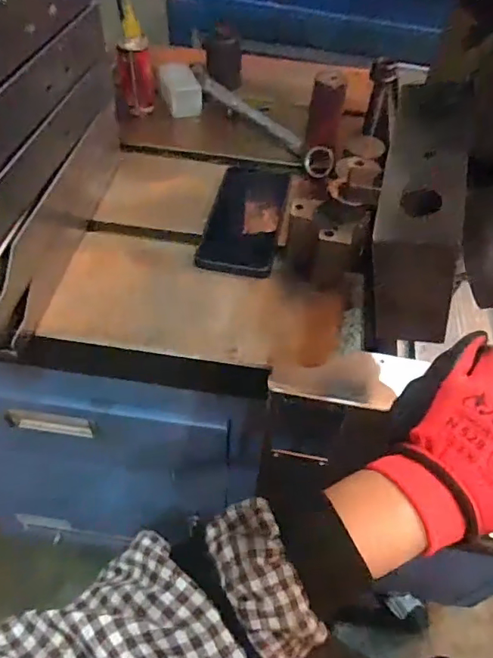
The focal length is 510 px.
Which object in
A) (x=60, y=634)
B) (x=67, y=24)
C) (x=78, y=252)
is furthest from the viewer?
(x=78, y=252)

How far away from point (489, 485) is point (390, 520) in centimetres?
6.0

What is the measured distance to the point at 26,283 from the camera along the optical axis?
433 millimetres

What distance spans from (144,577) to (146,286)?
300 millimetres

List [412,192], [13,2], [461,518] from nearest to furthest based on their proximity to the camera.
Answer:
[412,192], [461,518], [13,2]

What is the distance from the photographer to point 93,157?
0.540m

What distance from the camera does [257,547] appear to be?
258 millimetres

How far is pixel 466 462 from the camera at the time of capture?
289mm

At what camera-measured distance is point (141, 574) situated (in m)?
0.264

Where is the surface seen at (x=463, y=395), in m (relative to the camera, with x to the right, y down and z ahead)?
(0.131, 0.040, 0.308)

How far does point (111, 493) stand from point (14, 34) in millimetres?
747

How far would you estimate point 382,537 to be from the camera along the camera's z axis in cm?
27.4

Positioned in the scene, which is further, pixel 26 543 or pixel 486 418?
pixel 26 543

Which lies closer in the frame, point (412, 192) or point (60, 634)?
point (412, 192)

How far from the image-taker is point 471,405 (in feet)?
0.996

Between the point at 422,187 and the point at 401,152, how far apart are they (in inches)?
0.62

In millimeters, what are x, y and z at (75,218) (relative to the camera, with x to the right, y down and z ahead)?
(-172, -111, 524)

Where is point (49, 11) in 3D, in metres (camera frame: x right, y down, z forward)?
(-0.152, -0.245, 0.401)

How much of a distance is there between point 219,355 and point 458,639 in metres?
0.888

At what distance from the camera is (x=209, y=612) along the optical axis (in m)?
0.242

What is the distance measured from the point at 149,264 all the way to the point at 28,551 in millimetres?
663

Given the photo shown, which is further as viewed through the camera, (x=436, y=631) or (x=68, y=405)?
(x=436, y=631)

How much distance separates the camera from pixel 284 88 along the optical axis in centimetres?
100.6
